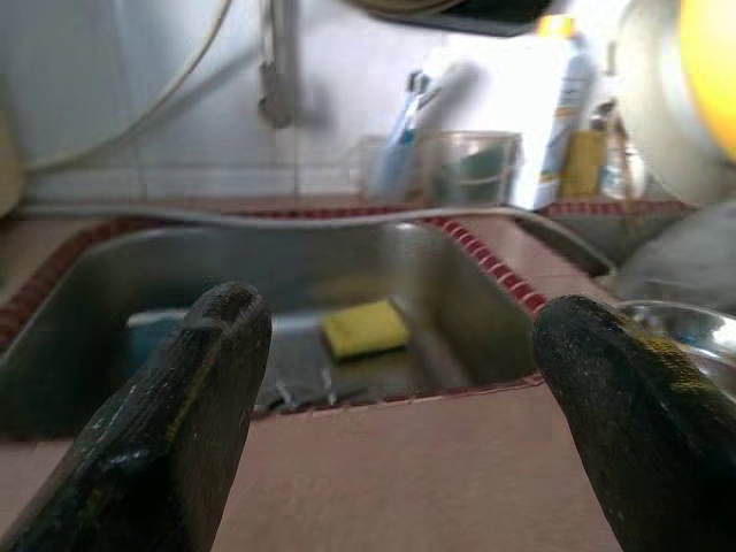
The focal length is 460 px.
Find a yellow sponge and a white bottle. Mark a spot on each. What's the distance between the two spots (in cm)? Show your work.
Yellow sponge: pixel (366, 328), depth ≈ 57.5 cm
White bottle: pixel (560, 68), depth ≈ 53.0 cm
Gap in the image plane ≈ 37.7 cm
Depth gap = 57.5 - 53.0 = 4.5 cm
Total distance = sqrt(gap in the image plane^2 + depth gap^2) = sqrt(37.7^2 + 4.5^2) = 38.0 cm
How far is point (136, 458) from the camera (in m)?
0.056
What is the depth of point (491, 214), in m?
0.580
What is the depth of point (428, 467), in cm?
22.7
